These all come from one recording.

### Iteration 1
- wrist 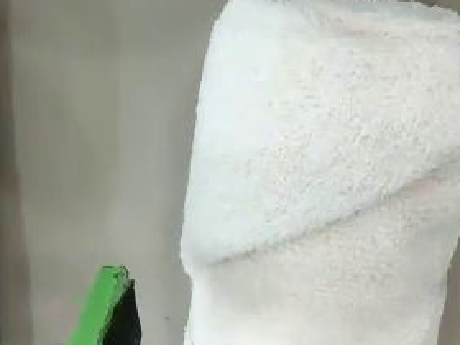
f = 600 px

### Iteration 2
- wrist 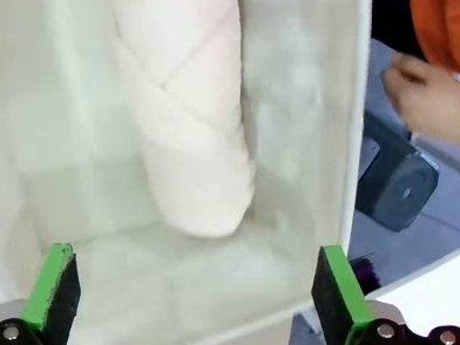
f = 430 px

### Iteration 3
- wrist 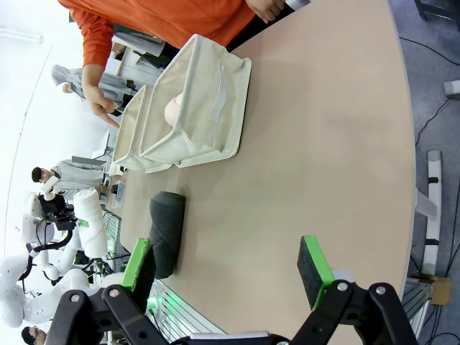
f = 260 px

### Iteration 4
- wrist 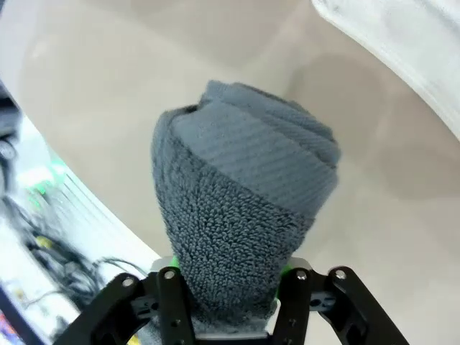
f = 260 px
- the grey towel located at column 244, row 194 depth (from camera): 3.3 inches
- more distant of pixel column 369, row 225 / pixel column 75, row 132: Pixel column 75, row 132
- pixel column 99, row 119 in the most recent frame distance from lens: 11.2 inches
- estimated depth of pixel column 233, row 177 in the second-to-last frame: 19.0 inches
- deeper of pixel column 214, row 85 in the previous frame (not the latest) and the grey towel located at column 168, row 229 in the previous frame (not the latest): The grey towel located at column 168, row 229 in the previous frame (not the latest)
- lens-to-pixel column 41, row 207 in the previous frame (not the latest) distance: 25.9 inches
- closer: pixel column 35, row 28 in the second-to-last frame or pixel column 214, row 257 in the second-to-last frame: Pixel column 214, row 257 in the second-to-last frame
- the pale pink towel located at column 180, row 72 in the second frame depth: 9.1 inches
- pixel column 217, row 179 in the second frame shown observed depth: 10.8 inches
